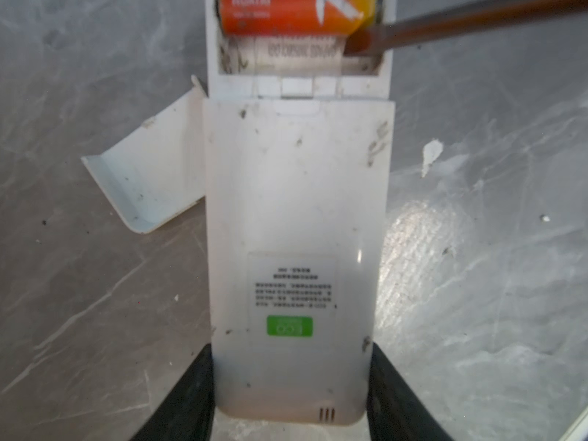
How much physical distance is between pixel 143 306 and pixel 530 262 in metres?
0.178

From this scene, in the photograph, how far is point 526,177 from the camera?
0.099 metres

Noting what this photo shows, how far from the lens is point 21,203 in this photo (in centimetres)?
11.3

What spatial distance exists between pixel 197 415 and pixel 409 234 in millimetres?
97

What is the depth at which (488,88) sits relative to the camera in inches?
3.64

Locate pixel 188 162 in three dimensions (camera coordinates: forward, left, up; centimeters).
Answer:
(10.4, 4.5, 2.3)

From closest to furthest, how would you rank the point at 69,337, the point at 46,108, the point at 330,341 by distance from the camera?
the point at 330,341 → the point at 46,108 → the point at 69,337

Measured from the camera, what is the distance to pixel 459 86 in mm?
93

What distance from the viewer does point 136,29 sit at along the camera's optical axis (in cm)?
9.3

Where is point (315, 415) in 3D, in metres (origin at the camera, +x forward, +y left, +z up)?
(0.087, -0.007, -0.063)

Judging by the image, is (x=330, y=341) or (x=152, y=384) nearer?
(x=330, y=341)

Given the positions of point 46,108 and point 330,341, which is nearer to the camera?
point 330,341

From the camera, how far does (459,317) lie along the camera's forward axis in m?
0.115

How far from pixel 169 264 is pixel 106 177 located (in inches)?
1.74

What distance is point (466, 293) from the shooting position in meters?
0.112

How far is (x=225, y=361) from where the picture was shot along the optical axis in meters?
0.083

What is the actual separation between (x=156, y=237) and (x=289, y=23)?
0.097 meters

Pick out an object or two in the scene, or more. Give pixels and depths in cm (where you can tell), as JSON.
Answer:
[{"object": "battery cover", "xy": [149, 175], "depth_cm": 10.6}, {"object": "orange battery", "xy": [290, 17], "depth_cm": 6.6}, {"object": "remote control", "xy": [298, 199]}, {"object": "counter", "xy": [61, 305], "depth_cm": 12.4}]
